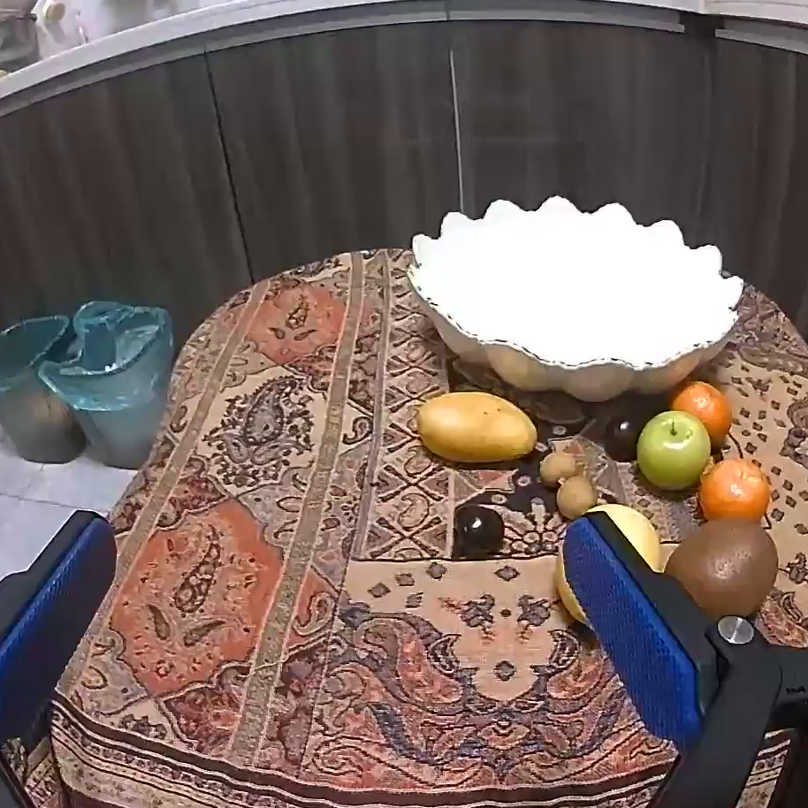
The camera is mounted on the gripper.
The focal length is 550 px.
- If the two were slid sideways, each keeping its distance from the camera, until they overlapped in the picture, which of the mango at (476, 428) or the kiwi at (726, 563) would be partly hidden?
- The mango
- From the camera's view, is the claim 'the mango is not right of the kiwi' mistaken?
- No
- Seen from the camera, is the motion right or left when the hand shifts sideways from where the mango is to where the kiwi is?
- Right
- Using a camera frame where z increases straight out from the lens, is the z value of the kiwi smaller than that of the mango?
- Yes
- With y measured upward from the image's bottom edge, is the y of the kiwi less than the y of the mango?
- Yes
